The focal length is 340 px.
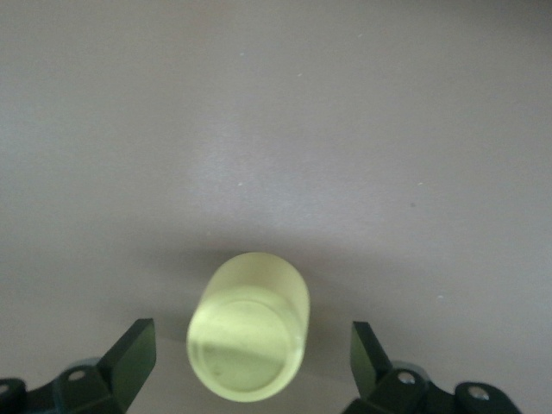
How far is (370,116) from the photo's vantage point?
0.801ft

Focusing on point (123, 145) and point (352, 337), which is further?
point (123, 145)

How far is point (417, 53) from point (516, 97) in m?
0.080

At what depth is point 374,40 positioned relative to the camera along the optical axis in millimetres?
248

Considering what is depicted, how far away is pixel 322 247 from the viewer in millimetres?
239

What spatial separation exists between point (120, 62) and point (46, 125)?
0.236ft

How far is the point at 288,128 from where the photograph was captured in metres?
0.244

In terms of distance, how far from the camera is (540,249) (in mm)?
238

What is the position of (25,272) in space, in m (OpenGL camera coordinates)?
(-0.183, -0.046, -0.239)

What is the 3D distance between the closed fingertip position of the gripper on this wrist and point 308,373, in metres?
0.096

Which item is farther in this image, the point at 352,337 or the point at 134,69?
the point at 134,69

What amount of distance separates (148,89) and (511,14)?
0.908 feet

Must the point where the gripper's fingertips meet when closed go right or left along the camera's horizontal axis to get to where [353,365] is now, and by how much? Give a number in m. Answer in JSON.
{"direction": "right", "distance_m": 0.043}

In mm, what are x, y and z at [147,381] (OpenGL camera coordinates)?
(-92, -123, -234)

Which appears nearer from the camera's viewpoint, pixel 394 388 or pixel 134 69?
pixel 394 388

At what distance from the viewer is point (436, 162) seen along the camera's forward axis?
9.52 inches

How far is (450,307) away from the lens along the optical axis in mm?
236

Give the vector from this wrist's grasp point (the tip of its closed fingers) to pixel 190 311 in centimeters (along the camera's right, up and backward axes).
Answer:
(-5.2, -1.4, -7.3)

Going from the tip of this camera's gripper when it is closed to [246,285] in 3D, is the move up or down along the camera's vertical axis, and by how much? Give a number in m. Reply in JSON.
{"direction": "up", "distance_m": 0.023}

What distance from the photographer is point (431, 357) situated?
23.4cm

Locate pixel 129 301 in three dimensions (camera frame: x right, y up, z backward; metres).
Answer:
(-0.106, -0.067, -0.237)

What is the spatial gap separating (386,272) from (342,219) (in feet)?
0.160

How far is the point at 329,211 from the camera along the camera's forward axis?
0.240m

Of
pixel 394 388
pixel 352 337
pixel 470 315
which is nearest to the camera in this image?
pixel 394 388

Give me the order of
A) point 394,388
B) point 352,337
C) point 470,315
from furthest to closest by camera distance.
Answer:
point 470,315, point 352,337, point 394,388

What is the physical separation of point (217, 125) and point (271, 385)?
0.174 m
